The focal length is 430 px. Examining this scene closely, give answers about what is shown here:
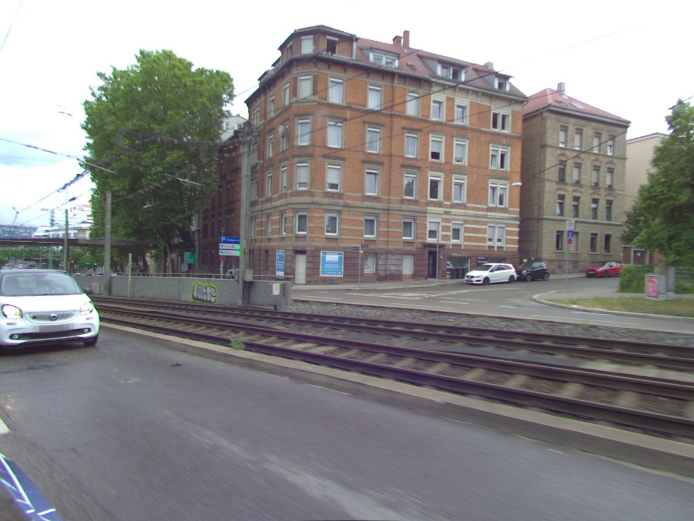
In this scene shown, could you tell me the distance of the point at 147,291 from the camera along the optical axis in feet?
90.9

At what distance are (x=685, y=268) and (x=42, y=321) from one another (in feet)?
88.2

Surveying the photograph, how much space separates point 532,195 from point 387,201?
1668 centimetres

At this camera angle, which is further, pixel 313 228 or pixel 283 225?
pixel 283 225

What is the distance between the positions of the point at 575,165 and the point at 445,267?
18172 millimetres

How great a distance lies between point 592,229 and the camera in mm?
43365

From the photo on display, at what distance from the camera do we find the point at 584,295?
23.7 metres

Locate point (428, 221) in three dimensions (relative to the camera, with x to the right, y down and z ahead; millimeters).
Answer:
(6923, -3246, 36561)

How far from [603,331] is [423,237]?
26399 millimetres

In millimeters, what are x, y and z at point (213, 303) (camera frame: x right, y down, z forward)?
(-6745, 2116, 21999)

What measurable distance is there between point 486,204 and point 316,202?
52.1 feet

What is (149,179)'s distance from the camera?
3771 centimetres

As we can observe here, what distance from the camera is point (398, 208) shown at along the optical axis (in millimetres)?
35427

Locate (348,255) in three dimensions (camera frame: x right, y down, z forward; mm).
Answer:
(118, -352, 33949)

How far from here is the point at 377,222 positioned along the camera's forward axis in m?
35.1

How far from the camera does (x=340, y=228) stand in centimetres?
3390

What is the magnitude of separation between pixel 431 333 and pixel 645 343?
4.61m

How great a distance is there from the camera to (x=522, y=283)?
34304 millimetres

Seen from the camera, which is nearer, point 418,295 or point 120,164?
point 418,295

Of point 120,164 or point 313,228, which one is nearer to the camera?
point 313,228

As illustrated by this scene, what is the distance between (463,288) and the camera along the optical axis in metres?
30.8

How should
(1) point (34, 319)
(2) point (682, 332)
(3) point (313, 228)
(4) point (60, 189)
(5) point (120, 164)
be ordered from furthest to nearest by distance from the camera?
(5) point (120, 164) → (3) point (313, 228) → (4) point (60, 189) → (2) point (682, 332) → (1) point (34, 319)

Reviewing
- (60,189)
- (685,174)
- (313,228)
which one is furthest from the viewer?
(313,228)
